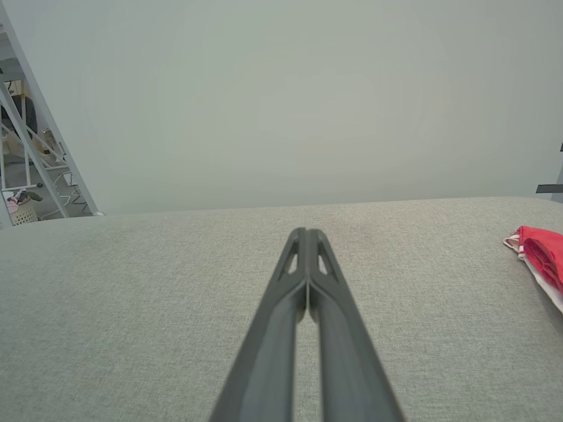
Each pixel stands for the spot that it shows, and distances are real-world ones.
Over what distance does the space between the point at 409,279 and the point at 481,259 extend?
9.0 centimetres

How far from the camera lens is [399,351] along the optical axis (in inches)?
8.68

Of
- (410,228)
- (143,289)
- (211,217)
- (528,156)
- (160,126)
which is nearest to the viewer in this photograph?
(143,289)

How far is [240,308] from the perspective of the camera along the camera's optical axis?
28.4 cm

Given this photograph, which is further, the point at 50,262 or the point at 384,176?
the point at 384,176

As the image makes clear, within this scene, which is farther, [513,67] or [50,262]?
[513,67]

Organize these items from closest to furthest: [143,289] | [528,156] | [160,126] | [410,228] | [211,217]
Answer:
[143,289] < [410,228] < [211,217] < [528,156] < [160,126]

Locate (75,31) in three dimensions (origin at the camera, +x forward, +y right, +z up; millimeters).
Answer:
(627, -450, 391)

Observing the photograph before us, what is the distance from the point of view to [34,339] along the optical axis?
289mm

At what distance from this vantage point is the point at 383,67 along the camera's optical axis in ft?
1.74

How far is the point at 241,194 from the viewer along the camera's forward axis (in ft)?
2.43

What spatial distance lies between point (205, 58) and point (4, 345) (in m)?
0.56

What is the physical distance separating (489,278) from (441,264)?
4.6cm

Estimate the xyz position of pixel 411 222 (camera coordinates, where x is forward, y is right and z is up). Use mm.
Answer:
(387, 180, -16)

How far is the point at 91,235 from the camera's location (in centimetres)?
47.5

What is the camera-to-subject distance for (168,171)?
2.479 ft

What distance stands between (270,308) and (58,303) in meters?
0.37

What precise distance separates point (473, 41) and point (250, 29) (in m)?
0.41

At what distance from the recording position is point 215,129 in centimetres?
66.9

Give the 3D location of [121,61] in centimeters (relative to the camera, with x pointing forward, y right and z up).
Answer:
(63.8, -35.2, 32.8)

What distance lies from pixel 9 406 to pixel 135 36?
64.9 cm

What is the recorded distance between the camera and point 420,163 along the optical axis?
60.6cm

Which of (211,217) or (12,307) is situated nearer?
(12,307)
